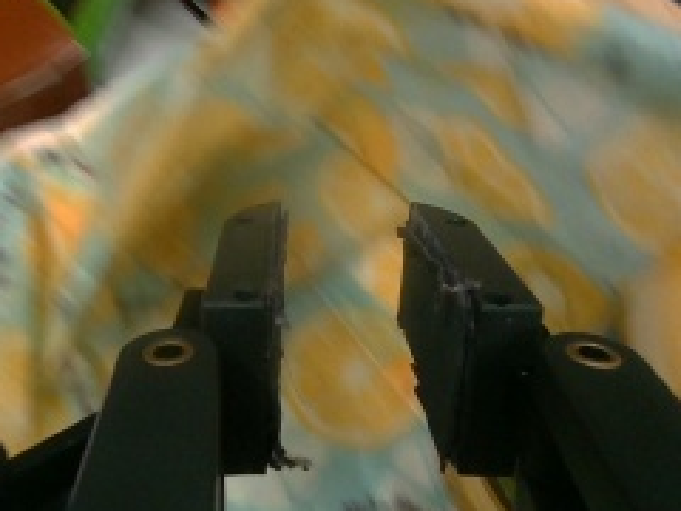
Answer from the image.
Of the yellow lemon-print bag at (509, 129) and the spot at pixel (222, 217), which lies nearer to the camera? the yellow lemon-print bag at (509, 129)
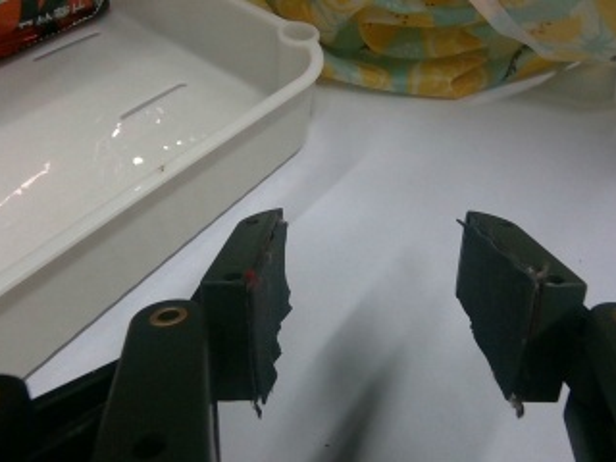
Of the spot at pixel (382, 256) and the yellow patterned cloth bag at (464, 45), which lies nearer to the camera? the spot at pixel (382, 256)
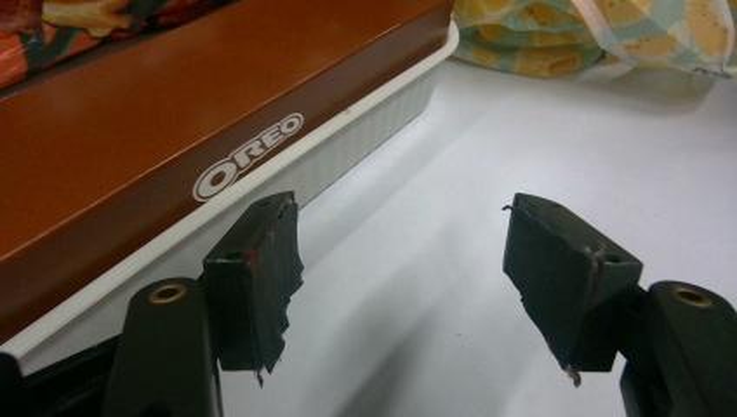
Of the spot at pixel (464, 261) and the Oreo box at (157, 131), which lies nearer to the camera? the Oreo box at (157, 131)
